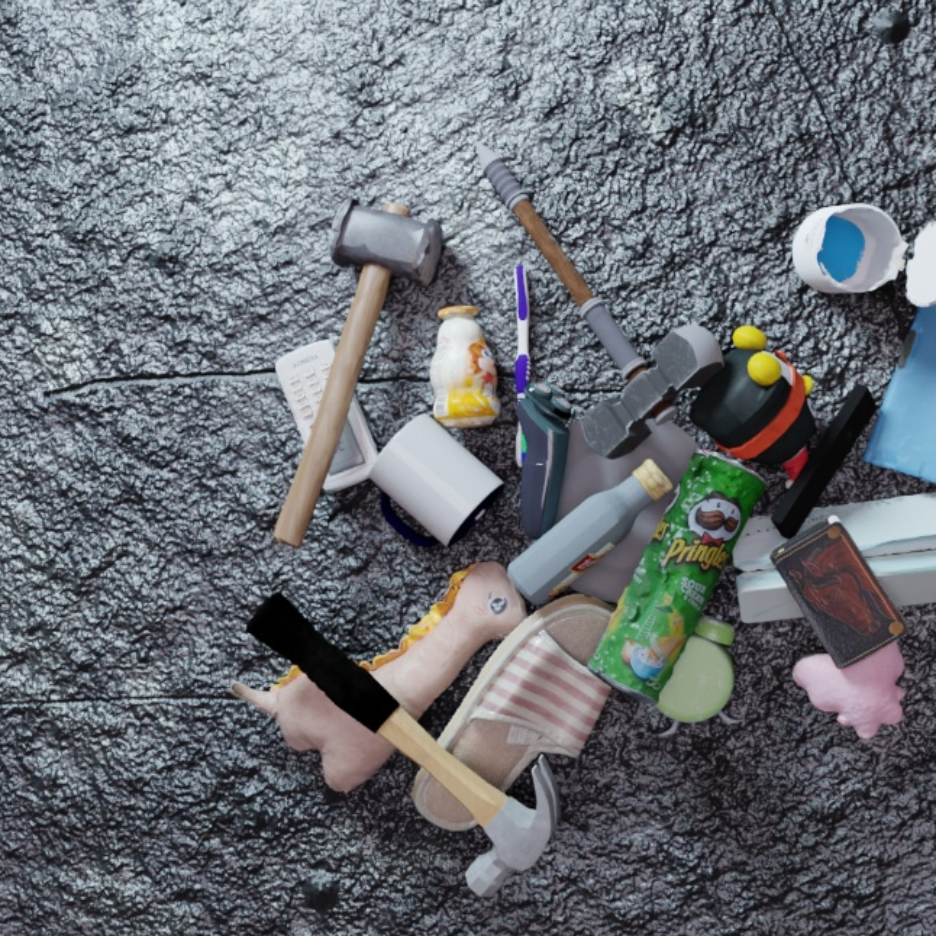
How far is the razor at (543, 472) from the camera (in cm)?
120.8
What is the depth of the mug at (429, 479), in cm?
122.2
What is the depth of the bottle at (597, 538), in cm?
118.8
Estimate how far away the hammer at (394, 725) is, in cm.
117.3
